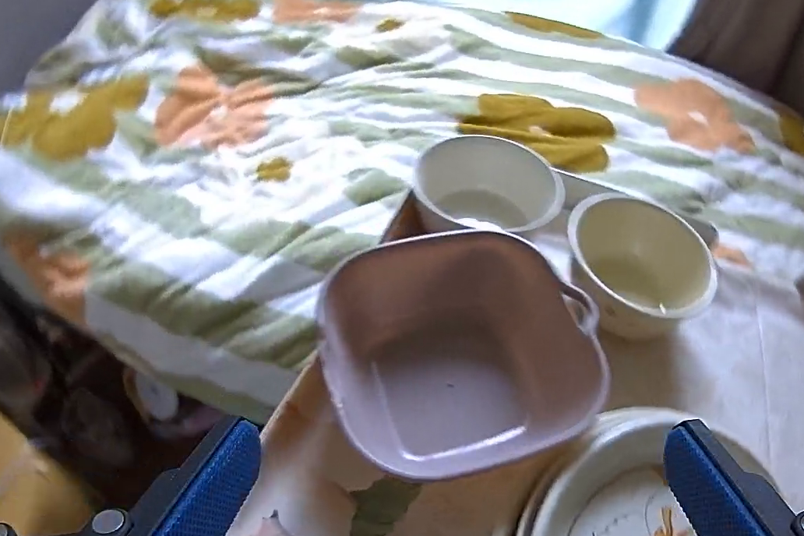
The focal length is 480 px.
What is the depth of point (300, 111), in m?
0.79
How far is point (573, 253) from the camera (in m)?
0.32
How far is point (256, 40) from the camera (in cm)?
82.2
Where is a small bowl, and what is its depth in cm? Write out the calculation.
Pixel: (474, 181)
Opposite edges: (413, 182), (563, 185)
Size in pixels = √((563 − 413)² + (185 − 182)²) = 150 px
Physical size ≈ 11.8 cm
Depth = focal length × physical size ÷ size in pixels = 480 × 11.8 ÷ 150 = 37.8 cm
